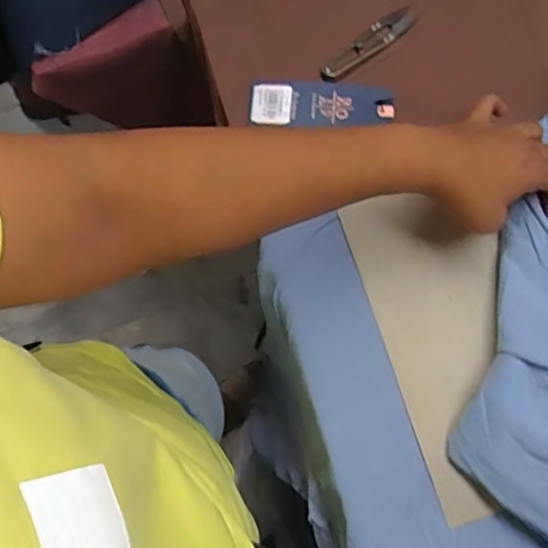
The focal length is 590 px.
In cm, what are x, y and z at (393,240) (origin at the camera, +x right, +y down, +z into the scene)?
(9.5, -2.7, 47.0)

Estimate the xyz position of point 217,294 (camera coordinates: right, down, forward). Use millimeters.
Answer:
(-137, 50, 1427)

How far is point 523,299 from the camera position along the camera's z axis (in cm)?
43.8

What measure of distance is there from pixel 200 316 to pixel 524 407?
110.3 cm

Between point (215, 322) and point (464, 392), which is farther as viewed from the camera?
point (215, 322)

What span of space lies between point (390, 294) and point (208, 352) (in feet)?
3.52

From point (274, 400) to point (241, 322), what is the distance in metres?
0.76

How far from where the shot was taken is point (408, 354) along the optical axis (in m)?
0.46

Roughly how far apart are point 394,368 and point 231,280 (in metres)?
0.97

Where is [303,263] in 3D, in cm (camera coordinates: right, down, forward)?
(2.4, -0.9, 47.3)

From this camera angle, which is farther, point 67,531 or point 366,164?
point 366,164

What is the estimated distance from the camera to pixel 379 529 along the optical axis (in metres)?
0.43

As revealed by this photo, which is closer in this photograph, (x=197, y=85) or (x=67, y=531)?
(x=67, y=531)

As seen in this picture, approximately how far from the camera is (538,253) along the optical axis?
0.46 m

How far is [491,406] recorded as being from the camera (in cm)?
41.0

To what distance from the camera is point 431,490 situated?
17.08 inches

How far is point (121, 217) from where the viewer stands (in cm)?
29.3

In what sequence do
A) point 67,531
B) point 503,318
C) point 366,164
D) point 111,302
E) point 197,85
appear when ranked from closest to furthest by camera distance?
1. point 67,531
2. point 366,164
3. point 503,318
4. point 197,85
5. point 111,302

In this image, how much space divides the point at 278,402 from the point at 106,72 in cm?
41.4

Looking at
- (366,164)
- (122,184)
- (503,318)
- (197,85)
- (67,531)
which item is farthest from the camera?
(197,85)

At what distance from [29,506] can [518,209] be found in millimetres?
405

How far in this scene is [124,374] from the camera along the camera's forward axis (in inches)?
17.91

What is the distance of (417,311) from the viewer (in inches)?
18.31
